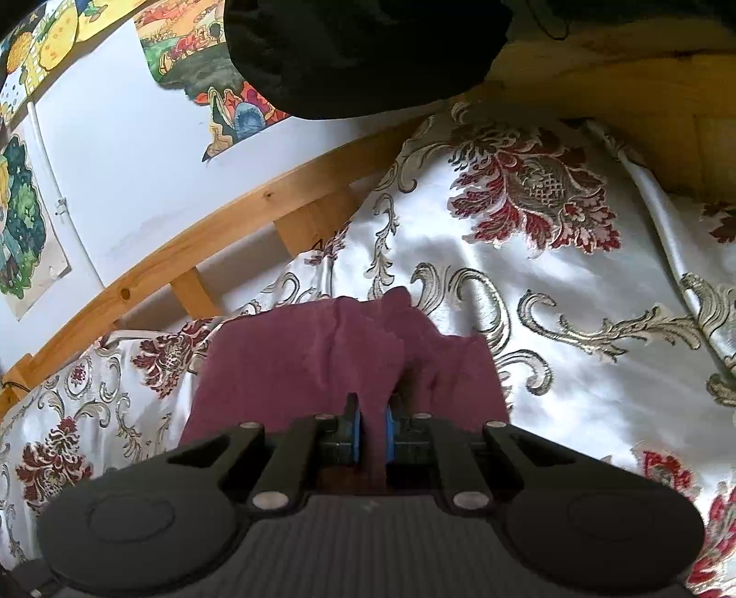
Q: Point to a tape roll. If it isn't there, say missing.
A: missing
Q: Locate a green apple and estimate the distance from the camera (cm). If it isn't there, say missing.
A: missing
Q: Give a pixel on the bedspread, and its distance along the optical axis in cm. If it isn't there, say missing.
A: column 575, row 367, 16 cm
